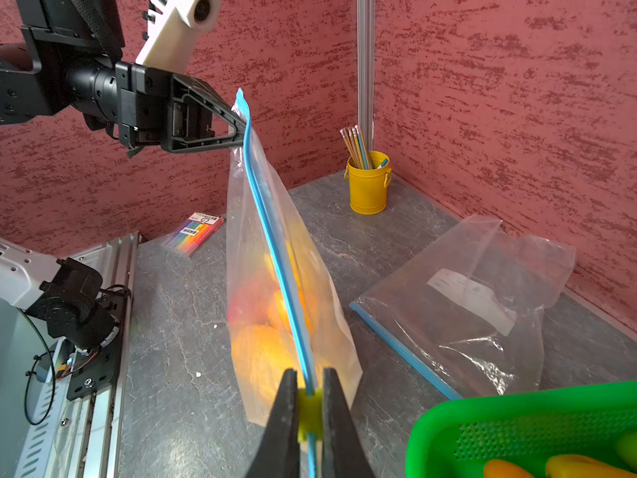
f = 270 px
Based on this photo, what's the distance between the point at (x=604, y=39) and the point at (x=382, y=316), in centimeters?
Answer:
44.2 cm
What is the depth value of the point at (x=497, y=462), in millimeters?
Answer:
285 mm
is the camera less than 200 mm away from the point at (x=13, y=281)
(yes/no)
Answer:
No
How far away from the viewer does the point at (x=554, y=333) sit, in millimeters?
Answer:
417 mm
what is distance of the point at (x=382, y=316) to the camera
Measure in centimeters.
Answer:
45.0 cm
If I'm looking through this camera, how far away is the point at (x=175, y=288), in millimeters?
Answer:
562 mm
